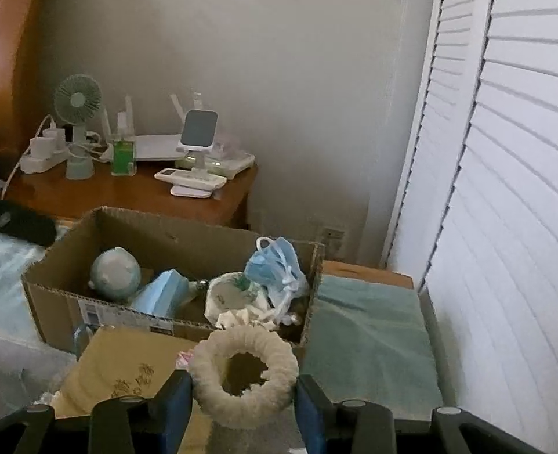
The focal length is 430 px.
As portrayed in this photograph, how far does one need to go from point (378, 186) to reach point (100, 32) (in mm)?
758

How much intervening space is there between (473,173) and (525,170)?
0.117 m

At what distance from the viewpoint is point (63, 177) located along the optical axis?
32.09 inches

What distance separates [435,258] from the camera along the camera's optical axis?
495mm

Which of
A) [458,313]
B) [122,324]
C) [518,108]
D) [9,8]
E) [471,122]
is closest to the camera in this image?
[122,324]

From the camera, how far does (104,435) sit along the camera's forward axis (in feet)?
0.233

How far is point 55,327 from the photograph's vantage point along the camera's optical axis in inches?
12.05

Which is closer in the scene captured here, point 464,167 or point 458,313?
point 458,313

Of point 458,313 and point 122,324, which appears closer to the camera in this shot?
point 122,324

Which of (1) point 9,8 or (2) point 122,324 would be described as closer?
(2) point 122,324

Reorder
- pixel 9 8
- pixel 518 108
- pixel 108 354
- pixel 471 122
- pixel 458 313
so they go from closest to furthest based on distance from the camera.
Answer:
1. pixel 108 354
2. pixel 518 108
3. pixel 458 313
4. pixel 471 122
5. pixel 9 8

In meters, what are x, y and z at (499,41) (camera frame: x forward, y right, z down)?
(0.361, 0.218, -0.189)

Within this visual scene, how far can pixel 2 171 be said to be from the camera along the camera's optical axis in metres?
0.840

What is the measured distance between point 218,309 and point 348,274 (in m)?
0.199

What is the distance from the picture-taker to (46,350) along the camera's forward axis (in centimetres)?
31.9

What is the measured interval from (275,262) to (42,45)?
98.0 centimetres

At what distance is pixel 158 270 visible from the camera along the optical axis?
0.420 metres

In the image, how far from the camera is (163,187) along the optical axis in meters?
0.803

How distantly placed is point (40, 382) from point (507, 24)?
0.516m

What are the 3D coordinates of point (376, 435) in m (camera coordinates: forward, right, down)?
(0.075, 0.019, 0.040)

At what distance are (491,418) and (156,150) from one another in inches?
31.97

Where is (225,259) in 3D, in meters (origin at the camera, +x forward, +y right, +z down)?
(0.404, -0.050, 0.031)

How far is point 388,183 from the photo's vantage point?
97.3 centimetres
